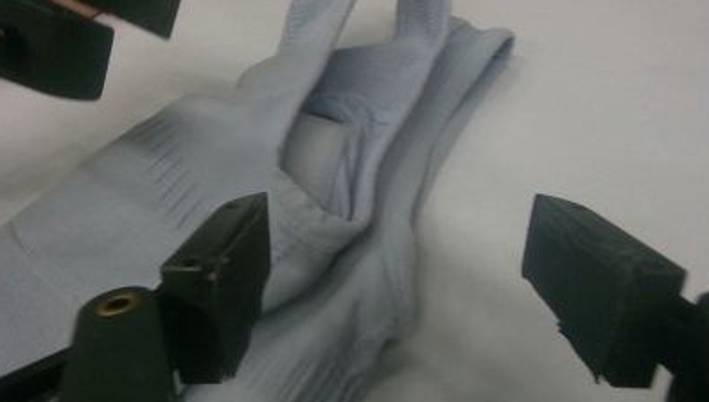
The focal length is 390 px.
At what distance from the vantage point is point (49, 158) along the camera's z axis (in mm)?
257

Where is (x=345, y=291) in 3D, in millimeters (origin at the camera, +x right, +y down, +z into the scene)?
(-4, 39, 168)

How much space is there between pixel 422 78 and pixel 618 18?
16.1cm

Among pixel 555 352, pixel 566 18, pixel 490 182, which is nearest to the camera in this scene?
pixel 555 352

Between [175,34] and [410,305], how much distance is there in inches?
12.00

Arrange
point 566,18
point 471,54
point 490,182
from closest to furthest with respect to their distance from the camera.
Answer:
1. point 490,182
2. point 471,54
3. point 566,18

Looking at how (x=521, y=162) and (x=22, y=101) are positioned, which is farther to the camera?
(x=22, y=101)

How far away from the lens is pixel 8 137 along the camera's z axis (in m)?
0.277

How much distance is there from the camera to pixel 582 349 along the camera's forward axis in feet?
0.254

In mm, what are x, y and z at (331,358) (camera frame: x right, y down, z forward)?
(-9, 63, 156)

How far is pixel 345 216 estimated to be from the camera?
0.190 metres

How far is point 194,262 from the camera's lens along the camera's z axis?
6.9 centimetres

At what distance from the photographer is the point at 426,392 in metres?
0.149

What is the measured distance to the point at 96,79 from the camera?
0.133 m

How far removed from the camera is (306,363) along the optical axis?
6.01 inches

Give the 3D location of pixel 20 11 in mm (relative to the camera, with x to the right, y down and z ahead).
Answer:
(-99, -56, 116)

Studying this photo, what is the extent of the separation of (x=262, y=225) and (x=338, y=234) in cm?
8.1

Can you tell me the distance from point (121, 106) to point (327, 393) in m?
0.249

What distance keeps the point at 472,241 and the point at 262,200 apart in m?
0.118

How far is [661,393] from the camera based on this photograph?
127 mm

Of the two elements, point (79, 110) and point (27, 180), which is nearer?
point (27, 180)

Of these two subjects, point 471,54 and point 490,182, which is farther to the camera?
point 471,54

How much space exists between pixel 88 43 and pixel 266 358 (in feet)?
0.418
